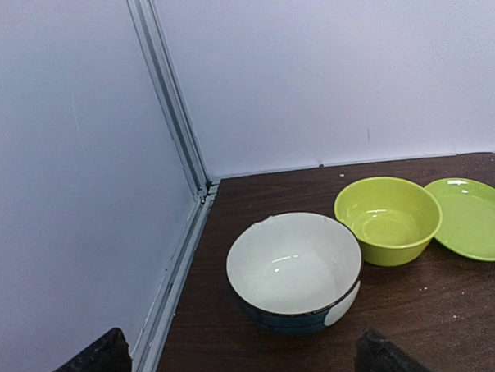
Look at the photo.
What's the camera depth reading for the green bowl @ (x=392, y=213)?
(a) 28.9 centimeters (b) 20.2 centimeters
(a) 28.9 centimeters
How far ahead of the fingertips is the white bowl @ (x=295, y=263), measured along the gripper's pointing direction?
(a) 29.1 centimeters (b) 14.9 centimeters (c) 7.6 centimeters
(b) 14.9 centimeters
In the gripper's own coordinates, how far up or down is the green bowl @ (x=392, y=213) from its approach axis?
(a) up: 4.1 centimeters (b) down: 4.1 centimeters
(b) down: 4.1 centimeters
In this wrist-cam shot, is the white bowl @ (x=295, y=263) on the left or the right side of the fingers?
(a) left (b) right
(b) right
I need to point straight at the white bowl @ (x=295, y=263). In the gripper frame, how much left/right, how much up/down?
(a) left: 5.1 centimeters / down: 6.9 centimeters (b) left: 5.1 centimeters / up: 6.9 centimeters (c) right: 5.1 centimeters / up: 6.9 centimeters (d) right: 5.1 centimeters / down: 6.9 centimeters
(d) right: 5.1 centimeters / down: 6.9 centimeters
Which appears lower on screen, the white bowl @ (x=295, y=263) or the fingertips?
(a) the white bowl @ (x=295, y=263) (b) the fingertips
(b) the fingertips
